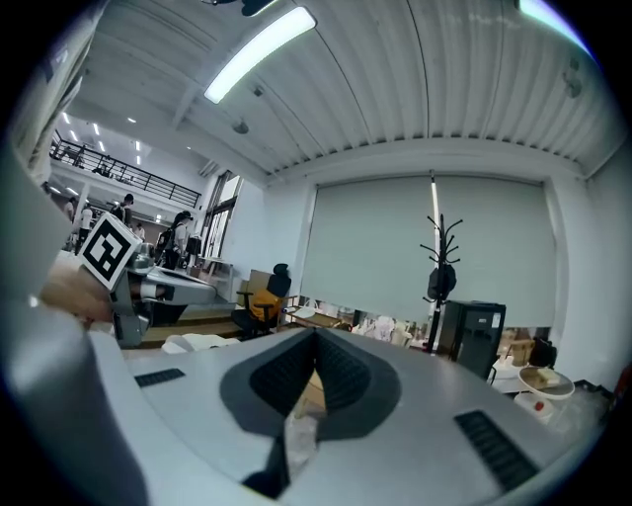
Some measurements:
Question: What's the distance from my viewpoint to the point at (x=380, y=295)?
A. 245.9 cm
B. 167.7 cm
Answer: B

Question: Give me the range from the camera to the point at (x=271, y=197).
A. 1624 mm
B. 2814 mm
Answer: B

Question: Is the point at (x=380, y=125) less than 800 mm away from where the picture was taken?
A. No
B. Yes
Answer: A

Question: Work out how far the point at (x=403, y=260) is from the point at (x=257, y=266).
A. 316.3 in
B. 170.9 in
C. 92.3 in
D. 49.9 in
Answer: C

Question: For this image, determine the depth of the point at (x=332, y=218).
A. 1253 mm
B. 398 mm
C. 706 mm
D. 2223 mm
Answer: D

